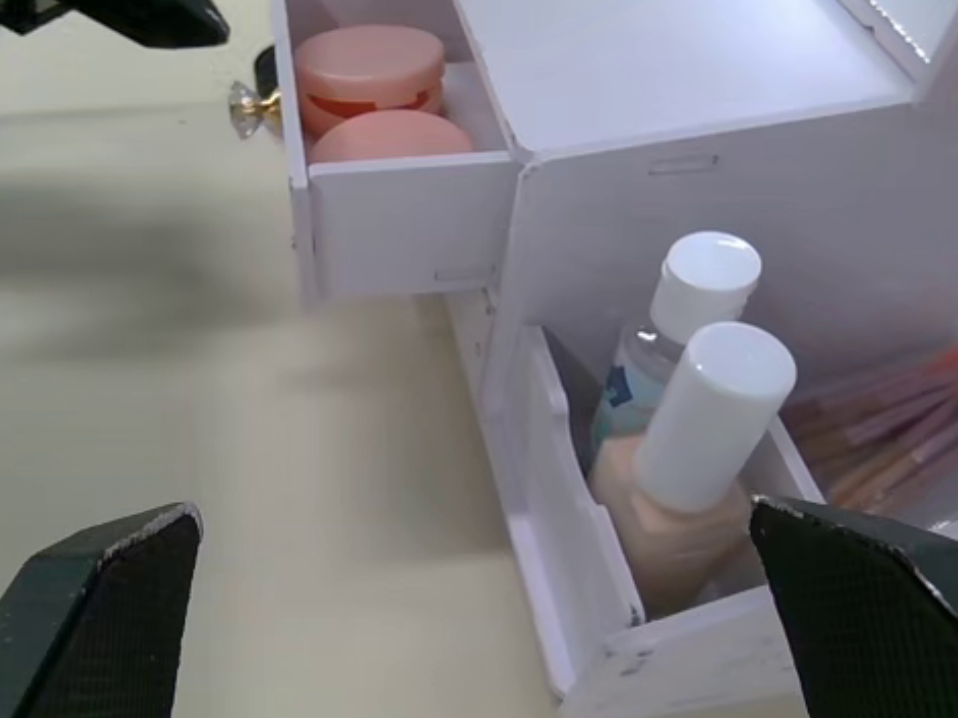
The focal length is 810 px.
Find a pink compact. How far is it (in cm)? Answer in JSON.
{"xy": [385, 133], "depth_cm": 26.2}
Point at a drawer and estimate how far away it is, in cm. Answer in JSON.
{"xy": [393, 226], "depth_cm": 23.3}
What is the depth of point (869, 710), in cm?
7.8
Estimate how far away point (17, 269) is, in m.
0.36
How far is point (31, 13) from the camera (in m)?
0.30
